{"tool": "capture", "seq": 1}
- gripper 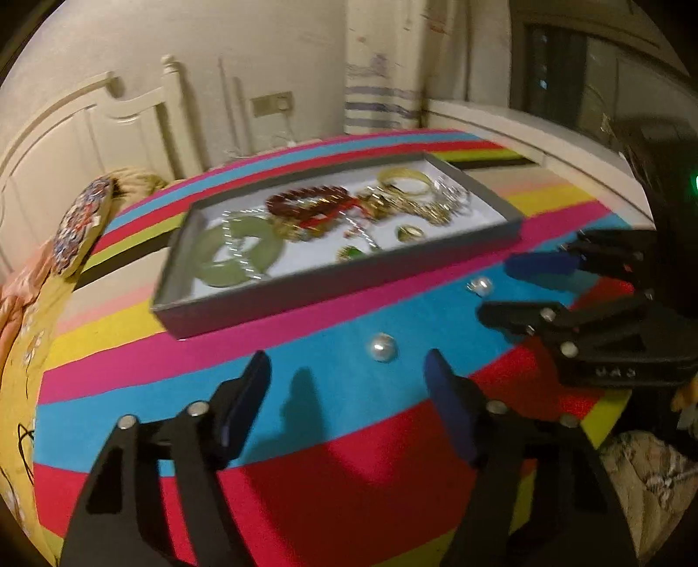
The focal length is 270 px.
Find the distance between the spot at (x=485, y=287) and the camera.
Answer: Approximately 16.6 cm
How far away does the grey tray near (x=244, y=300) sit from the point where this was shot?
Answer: Approximately 15.8 cm
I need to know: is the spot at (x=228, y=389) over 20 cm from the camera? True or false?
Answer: False
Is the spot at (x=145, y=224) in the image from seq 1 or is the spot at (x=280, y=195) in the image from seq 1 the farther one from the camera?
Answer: The spot at (x=145, y=224) in the image from seq 1
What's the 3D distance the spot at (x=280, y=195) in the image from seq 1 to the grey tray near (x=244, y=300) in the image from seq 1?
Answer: Approximately 15.9 cm
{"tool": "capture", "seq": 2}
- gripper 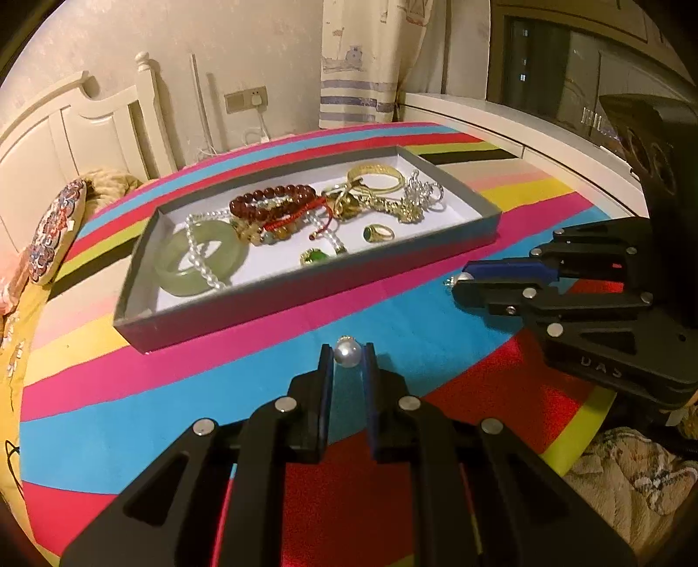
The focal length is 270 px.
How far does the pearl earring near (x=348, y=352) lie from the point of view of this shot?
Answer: Approximately 12.5 cm
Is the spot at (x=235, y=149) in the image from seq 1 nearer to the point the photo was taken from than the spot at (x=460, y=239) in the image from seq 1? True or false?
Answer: False
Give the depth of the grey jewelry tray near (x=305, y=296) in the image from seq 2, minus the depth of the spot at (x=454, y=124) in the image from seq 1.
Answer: -40.7 cm
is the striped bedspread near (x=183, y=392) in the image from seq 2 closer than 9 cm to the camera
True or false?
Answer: False
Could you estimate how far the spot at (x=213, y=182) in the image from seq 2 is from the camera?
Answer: Approximately 33.5 cm
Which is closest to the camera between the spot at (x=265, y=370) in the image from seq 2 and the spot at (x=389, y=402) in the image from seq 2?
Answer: The spot at (x=389, y=402) in the image from seq 2
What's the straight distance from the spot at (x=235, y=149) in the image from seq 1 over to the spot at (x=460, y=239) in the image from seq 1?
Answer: Approximately 111.5 cm
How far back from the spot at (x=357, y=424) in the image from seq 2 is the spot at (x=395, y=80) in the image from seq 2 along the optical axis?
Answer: Approximately 43.5 cm
